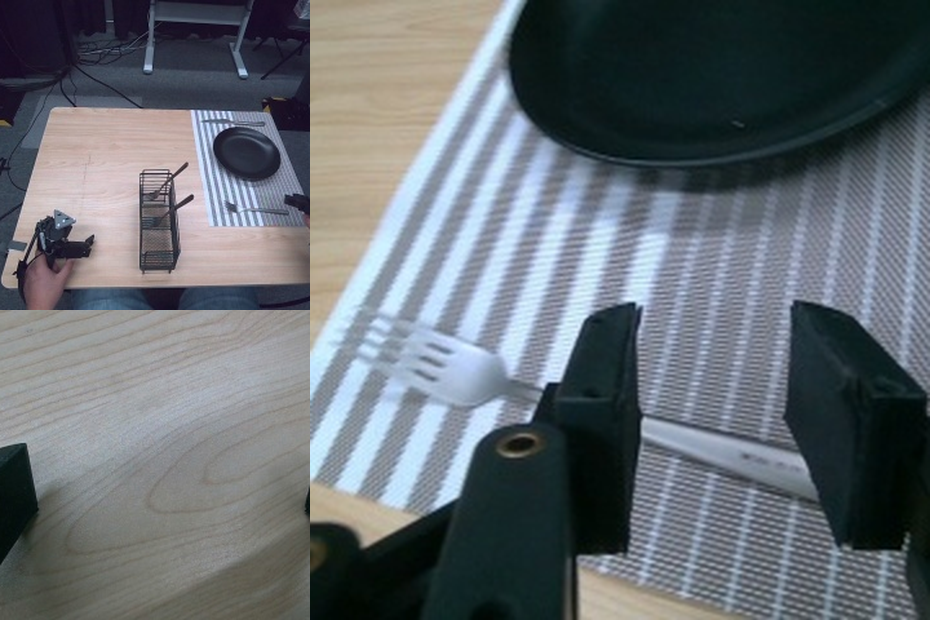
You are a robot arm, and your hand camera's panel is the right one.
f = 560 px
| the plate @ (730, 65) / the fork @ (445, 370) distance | 0.178 metres |
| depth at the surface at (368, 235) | 0.283 metres |
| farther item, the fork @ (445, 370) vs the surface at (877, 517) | the fork @ (445, 370) |
